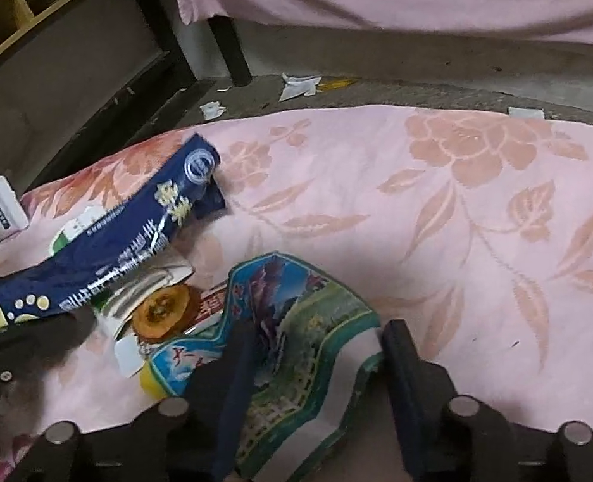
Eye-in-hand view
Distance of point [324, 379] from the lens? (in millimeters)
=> Roughly 98 mm.
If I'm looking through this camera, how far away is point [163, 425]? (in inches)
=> 2.8 in.
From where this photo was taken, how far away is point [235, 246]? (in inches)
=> Close to 6.1 in.
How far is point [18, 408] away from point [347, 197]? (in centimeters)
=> Best guess: 16.4 cm.
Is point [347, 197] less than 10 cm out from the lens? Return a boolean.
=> false
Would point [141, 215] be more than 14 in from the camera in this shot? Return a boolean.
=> false
